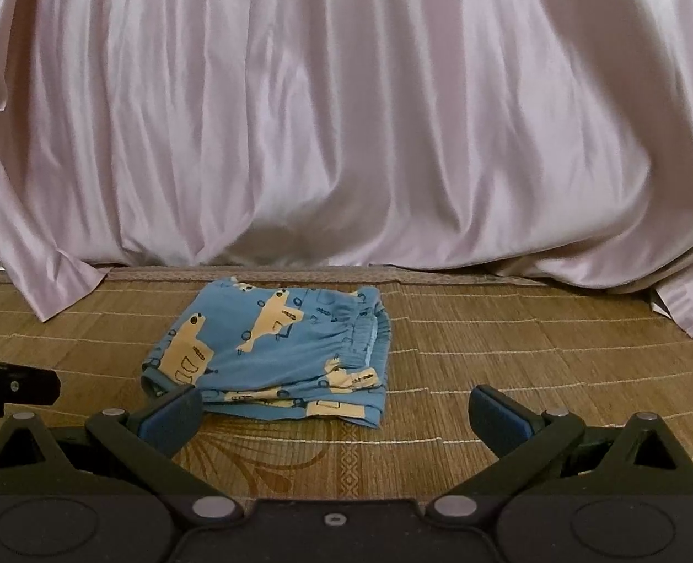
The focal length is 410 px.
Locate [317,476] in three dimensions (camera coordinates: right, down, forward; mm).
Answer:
(-18, 127, 246)

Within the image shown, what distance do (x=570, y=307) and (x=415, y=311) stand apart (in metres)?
0.207

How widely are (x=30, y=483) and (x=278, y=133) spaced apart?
0.481 m

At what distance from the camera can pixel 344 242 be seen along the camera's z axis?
570 millimetres

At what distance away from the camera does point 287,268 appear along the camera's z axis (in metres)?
0.564

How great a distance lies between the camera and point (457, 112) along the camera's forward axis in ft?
1.546

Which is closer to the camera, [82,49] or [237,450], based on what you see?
[237,450]

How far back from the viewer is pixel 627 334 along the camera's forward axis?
40.6 cm

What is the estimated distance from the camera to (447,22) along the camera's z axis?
1.405 ft

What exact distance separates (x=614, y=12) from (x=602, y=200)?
24.0 cm

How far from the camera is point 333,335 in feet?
1.143

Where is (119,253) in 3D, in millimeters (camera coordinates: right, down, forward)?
(-336, -43, 545)

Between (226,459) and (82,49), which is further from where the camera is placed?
(82,49)

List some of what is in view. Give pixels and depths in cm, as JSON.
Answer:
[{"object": "pink satin curtain", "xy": [331, 102], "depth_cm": 45.6}, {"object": "pants", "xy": [276, 350], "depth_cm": 34.1}]

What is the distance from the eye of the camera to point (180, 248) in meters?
0.579

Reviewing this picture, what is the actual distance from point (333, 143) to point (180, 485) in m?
0.462

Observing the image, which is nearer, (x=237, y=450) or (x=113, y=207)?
(x=237, y=450)

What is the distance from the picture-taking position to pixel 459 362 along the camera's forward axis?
370 millimetres
